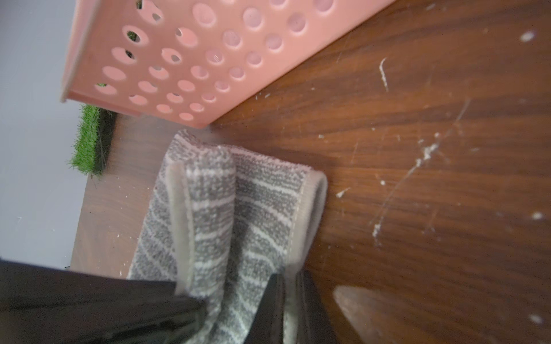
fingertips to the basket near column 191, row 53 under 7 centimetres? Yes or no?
No
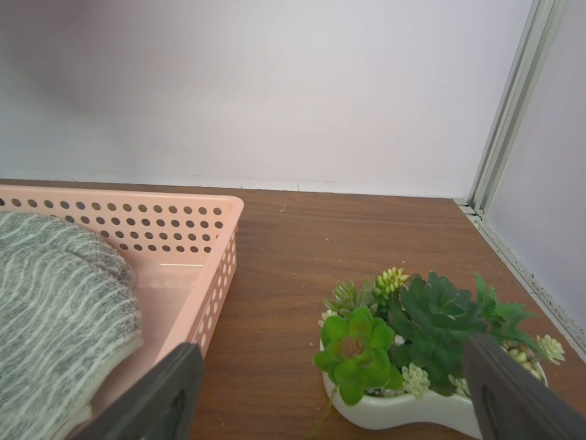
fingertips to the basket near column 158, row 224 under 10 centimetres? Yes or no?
No
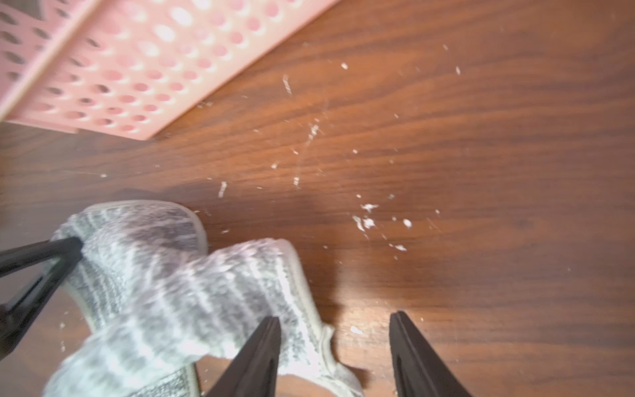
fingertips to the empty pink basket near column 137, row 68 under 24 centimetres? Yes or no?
Yes
